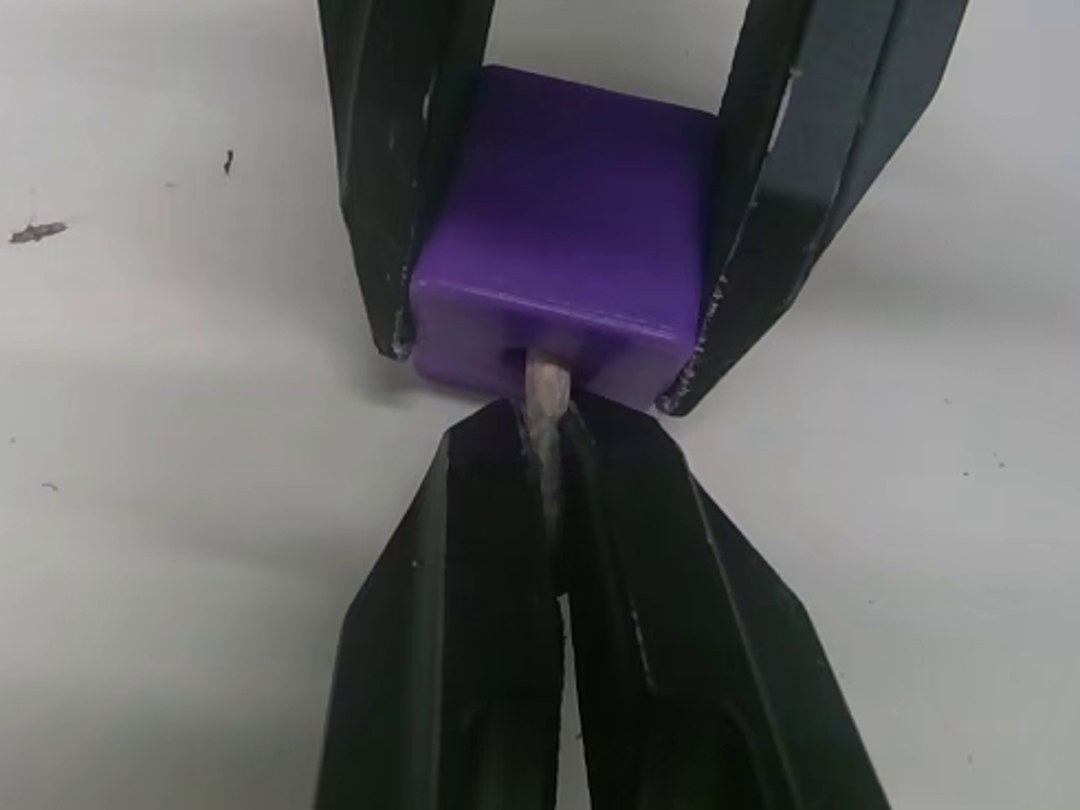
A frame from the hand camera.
Q: How wide should I open the fingers to get around the purple block? In centimetres, please. Leave out the unit.
A: 2.6
Q: Tell me how far into the scene the purple block sits, measured from the camera. In centimetres, please. Leave out the unit.
A: 8.6
